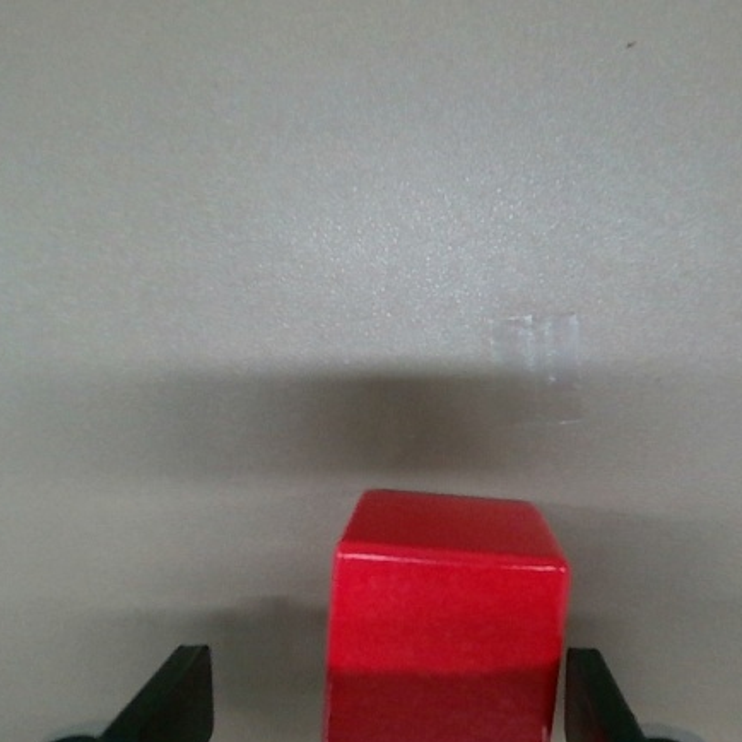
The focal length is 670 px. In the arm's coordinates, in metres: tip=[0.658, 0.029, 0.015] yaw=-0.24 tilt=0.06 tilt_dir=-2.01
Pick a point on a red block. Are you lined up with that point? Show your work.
Red block: at (450, 582)
Going straight down, the gripper lands at: (389, 668)
Gap right in the picture ~ 0.015 m
Gap up in the picture ~ 0.032 m
Picture right, in the arm's axes = (cos(yaw), sin(yaw)) = (cos(-0.24), sin(-0.24)) = (0.971, -0.238)
Picture up, in the arm's axes = (-sin(yaw), cos(yaw)) = (0.238, 0.971)
Move = gap right * picture right + gap up * picture up = 0.015 * (0.971, -0.238) + 0.032 * (0.238, 0.971) = (0.022, 0.028) m
New position = tip + move = (0.658, 0.029) + (0.022, 0.028) = (0.680, 0.057) m
Distance to move = sqrt(0.022**2 + 0.028**2) = 0.036 m
Lined up (within 0.02 m)? 0.036 >= 0.02, so no
